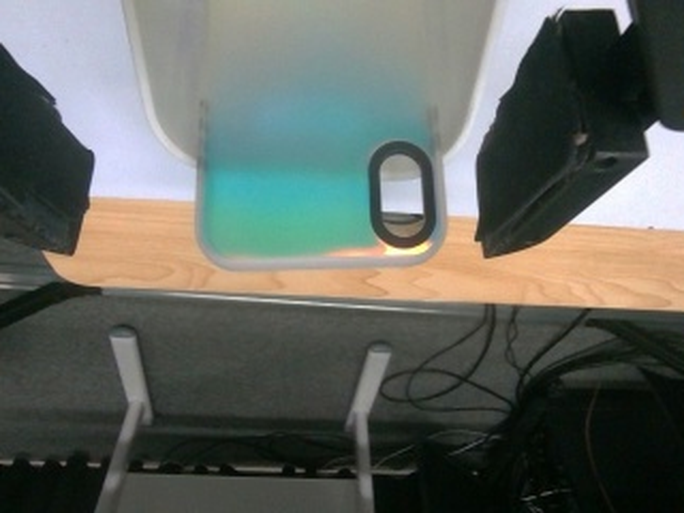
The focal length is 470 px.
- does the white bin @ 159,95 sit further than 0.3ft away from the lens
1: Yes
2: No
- 1
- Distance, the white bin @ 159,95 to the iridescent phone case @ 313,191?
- 0.2ft
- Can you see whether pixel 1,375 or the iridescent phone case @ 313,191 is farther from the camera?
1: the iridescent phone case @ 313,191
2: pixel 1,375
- 2
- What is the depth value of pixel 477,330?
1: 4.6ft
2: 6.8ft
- 1
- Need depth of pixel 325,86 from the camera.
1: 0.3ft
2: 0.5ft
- 2
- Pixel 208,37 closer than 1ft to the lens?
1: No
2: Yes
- 2
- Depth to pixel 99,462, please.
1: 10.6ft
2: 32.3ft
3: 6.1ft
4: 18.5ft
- 3
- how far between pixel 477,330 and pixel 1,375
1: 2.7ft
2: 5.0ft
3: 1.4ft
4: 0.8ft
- 2
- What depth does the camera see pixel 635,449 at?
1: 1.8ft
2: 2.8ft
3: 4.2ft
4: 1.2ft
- 3
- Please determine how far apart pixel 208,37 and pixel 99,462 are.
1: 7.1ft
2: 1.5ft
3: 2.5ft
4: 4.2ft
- 1
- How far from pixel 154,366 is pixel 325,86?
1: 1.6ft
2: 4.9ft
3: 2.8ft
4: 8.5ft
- 2
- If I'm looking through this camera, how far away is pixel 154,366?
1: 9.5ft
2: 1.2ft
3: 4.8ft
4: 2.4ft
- 3
